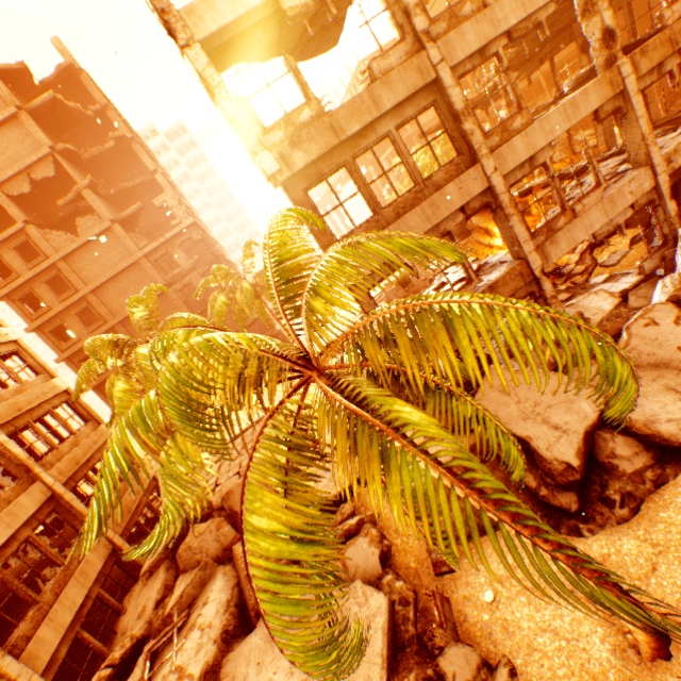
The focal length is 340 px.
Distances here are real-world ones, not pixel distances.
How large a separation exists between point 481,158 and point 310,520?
9.71 meters

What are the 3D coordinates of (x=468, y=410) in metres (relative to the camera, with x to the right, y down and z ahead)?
(1.62, 0.88, 4.30)

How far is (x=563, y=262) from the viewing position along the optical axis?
15414 mm

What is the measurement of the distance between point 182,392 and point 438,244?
2.52 m

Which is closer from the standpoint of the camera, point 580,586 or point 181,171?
point 580,586

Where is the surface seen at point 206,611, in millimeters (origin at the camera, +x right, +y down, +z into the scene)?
(-3462, 7021, 8828)

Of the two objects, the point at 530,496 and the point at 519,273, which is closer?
the point at 530,496

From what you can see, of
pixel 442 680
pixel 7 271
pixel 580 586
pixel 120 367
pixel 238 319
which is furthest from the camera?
pixel 7 271

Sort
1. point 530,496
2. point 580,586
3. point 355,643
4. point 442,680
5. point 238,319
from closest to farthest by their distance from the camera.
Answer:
point 580,586
point 355,643
point 442,680
point 530,496
point 238,319

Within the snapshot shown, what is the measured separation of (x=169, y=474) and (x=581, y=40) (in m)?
22.2

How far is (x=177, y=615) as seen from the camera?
29.7ft

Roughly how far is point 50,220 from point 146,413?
120ft

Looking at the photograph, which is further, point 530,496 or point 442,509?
point 530,496

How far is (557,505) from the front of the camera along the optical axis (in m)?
7.41

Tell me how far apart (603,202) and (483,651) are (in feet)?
39.6

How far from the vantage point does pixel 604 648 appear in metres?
5.69

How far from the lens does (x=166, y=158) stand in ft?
208

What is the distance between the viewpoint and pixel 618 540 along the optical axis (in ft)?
21.9

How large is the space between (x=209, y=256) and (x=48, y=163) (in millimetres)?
15107

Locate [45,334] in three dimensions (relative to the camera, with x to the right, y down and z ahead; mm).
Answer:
(-23807, -472, 27453)

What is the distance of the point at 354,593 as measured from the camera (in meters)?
8.33

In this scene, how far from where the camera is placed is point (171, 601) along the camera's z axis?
9.47 metres

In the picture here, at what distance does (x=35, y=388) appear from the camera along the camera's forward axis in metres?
14.7
